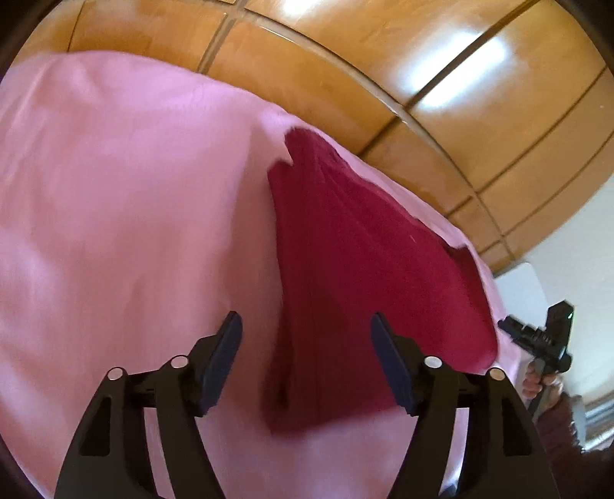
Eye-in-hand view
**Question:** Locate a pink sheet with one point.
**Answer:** (115, 215)

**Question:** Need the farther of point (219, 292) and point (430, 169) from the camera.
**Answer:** point (430, 169)

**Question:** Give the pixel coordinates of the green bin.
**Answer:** no green bin visible

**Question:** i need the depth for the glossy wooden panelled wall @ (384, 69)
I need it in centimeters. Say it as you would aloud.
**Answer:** thirty-four centimetres

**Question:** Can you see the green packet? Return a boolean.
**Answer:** false

